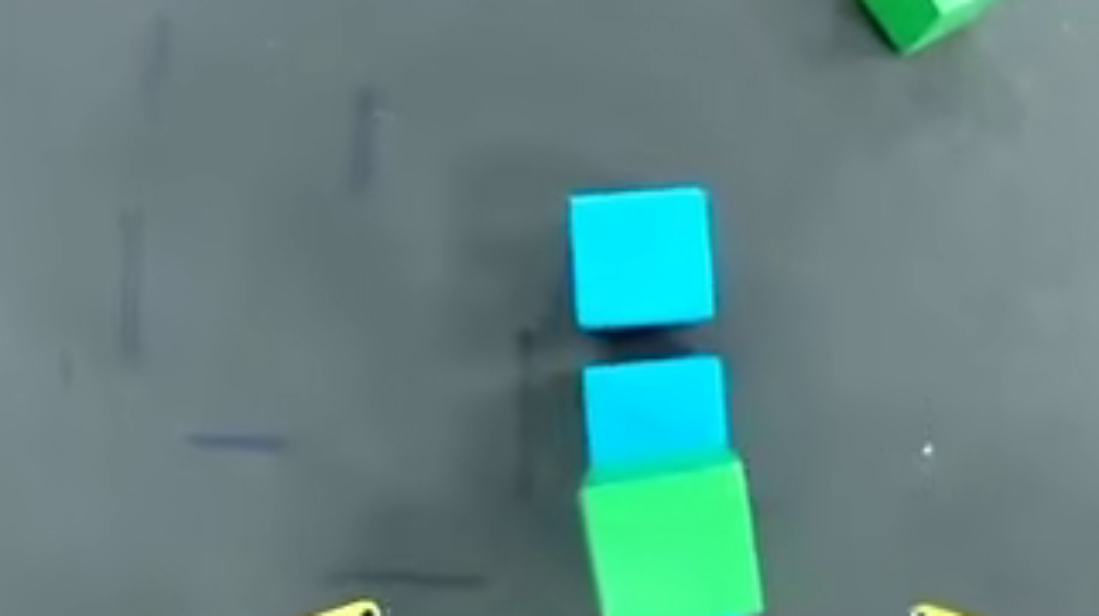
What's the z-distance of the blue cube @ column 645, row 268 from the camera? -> 16.0 centimeters
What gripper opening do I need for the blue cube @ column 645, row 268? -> 3.1 centimeters
